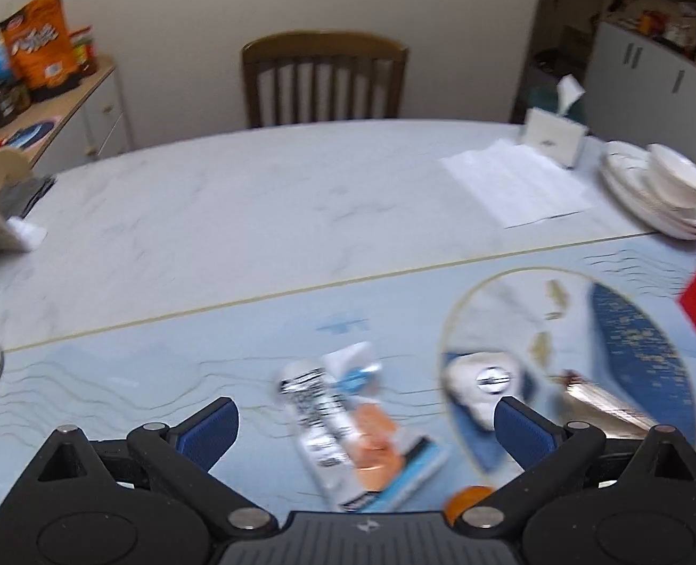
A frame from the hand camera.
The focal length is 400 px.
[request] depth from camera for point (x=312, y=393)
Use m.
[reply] 0.232m
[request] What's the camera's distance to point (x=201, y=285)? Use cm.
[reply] 30.8cm
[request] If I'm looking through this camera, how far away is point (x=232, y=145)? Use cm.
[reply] 47.5cm
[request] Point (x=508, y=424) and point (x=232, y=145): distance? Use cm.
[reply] 46.4cm
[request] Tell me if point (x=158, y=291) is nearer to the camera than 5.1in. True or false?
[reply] false
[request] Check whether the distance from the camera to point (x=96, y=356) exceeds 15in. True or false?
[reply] false
